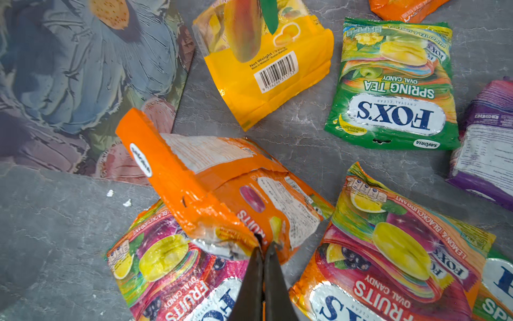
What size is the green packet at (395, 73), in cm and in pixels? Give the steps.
Actual span: about 15.7 cm
Endpoints: (391, 148), (398, 21)
Apparent span = sqrt((398 - 391)^2 + (148 - 21)^2) = 127 px
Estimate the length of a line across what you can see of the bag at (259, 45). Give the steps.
Actual span: about 13.3 cm
Endpoints: (212, 78), (308, 12)
Apparent span = sqrt((308 - 212)^2 + (78 - 12)^2) = 116 px
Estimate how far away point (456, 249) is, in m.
0.161
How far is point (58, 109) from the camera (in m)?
0.126
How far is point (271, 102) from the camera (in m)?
0.215
